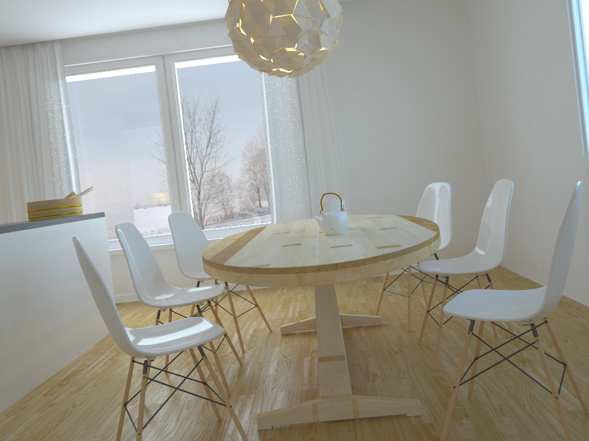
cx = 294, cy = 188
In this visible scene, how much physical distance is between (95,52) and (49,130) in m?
0.91

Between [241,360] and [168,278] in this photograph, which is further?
[168,278]

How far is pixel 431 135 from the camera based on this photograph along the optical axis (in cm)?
501

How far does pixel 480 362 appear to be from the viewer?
2563 millimetres

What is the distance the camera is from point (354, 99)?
16.5 ft

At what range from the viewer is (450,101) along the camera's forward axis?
4994mm

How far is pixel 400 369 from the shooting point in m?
2.59

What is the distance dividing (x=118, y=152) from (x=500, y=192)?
388 cm

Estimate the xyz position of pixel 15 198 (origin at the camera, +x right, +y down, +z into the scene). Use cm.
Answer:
(-283, 10, 515)

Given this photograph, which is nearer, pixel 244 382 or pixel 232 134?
pixel 244 382

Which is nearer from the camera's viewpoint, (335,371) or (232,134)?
(335,371)

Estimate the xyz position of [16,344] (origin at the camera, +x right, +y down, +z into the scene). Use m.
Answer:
(-1.53, 0.86, 2.81)

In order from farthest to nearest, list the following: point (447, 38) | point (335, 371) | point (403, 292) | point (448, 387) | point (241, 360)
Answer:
point (447, 38), point (403, 292), point (241, 360), point (448, 387), point (335, 371)

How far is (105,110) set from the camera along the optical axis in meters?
5.26

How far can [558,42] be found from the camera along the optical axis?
129 inches

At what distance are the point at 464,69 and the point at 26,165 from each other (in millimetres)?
4463

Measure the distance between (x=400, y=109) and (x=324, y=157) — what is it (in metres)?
0.89

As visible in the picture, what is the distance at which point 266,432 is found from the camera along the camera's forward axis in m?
2.08

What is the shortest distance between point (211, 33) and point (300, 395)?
380 cm

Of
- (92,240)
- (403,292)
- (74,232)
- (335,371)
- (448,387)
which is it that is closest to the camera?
(335,371)

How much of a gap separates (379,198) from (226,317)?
76.0 inches

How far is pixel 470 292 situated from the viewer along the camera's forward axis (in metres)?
2.09

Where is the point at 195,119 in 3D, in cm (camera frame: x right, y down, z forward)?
(-101, -70, 521)
